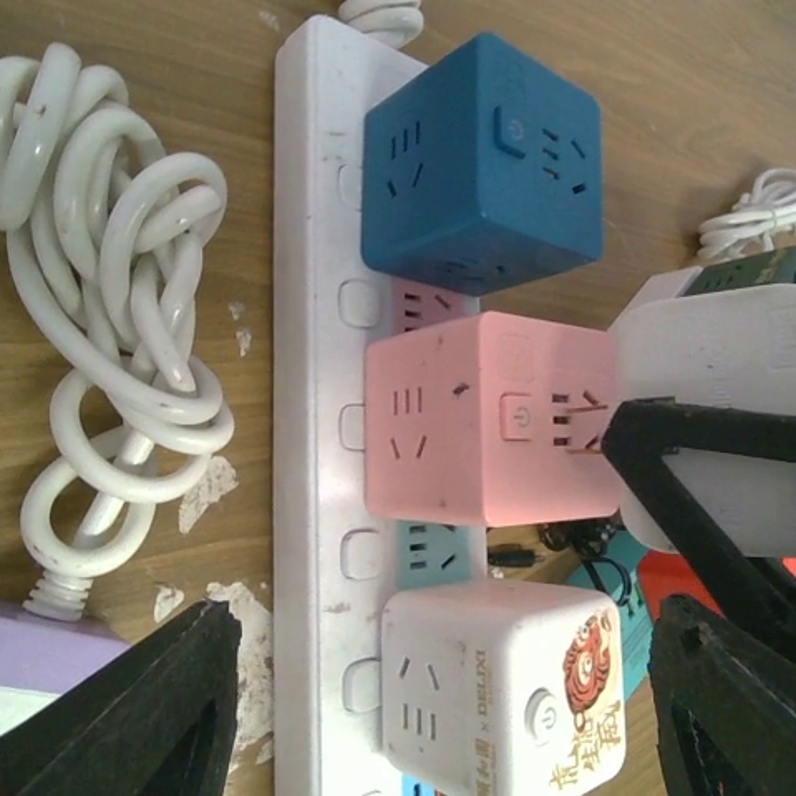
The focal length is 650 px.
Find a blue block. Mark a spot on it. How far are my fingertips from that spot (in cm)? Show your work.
Where the fingertips would meet: pixel (443, 638), depth ≈ 9.5 cm
Blue block: pixel (483, 186), depth ≈ 18.2 cm
Forward = object depth - fingertip depth = 18.2 - 9.5 = 8.7 cm
Right of the fingertips ≈ 1.2 cm
Down from the fingertips ≈ -9.5 cm
Distance = sqrt(forward^2 + right^2 + down^2) = sqrt(8.7^2 + 1.2^2 + (-9.5)^2) = 12.9 cm
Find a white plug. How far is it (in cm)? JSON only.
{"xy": [501, 670], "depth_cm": 17.2}
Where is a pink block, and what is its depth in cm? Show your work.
Pixel: (486, 423)
Edges: (489, 312), (494, 526)
Apparent span = sqrt((494 - 489)^2 + (526 - 312)^2) = 214 px
Physical span ≈ 5.8 cm
Depth = focal length * physical span / apparent span = 650 * 5.8 / 214 = 17.6 cm
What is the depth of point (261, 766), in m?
0.214
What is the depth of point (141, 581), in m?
0.197
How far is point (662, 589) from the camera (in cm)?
30.7
